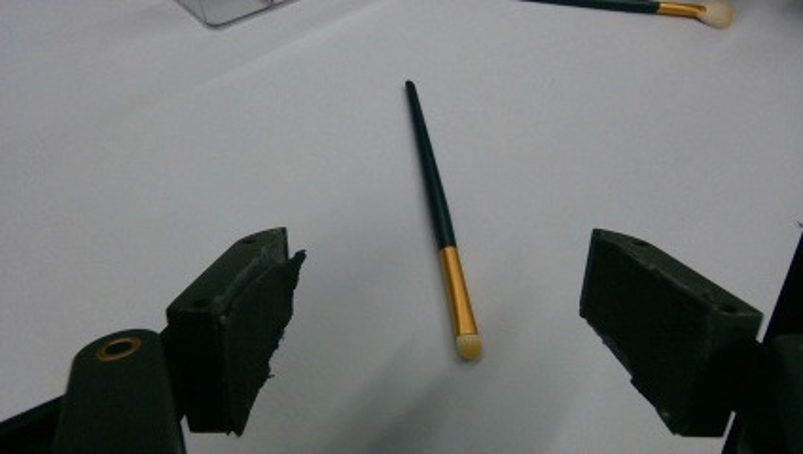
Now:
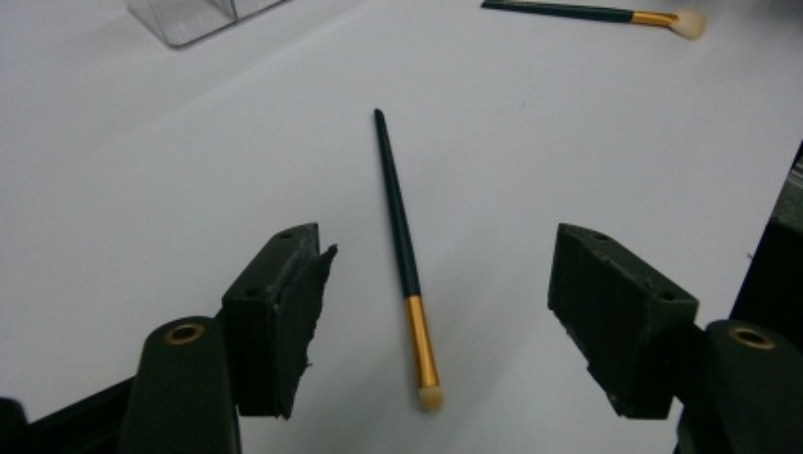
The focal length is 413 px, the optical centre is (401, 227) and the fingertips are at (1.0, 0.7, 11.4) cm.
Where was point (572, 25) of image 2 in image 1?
[599, 15]
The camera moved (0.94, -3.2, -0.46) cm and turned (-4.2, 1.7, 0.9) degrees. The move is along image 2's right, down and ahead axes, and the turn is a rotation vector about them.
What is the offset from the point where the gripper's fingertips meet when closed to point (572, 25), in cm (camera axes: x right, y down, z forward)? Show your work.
Same point in image 1: (599, 15)
Lens distortion: small
With the camera's turn undone = (599, 15) rotated by (4.2, -1.7, -0.9) degrees = (588, -25)
Disparity in y = -25 - 25 = -50 px
Pixels from centre = -25 - 227 = -252 px
Depth = (focal length * move down - pixels from centre * move ahead) / disparity = (413 * (-3.2) - (-252) * (-0.46)) / (-50) = (-1321.6 - 115.92) / (-50) = -1437.52 / (-50) = 28.8 cm
Right of the camera ≈ 12.1 cm
Down from the camera ≈ -14.3 cm
Offset = (right, down, depth) - fingertips = (12.1, -14.3, 28.8) - (1.0, 0.7, 11.4) = (11.1, -15.0, 17.4) cm
Would closing now pinch that exact spot? no
